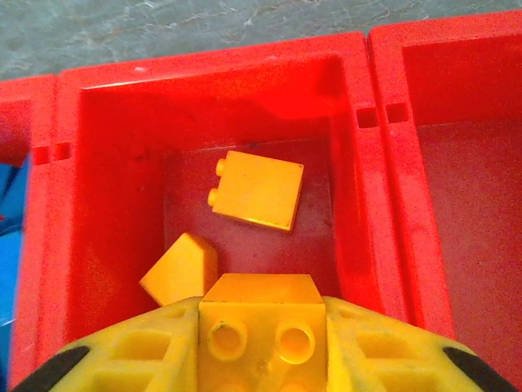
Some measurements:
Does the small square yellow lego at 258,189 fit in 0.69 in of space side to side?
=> no
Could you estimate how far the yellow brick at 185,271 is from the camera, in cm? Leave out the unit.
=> 14.7
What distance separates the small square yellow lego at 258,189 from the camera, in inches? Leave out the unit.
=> 6.0
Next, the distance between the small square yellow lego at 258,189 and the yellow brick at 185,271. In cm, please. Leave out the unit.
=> 5.1
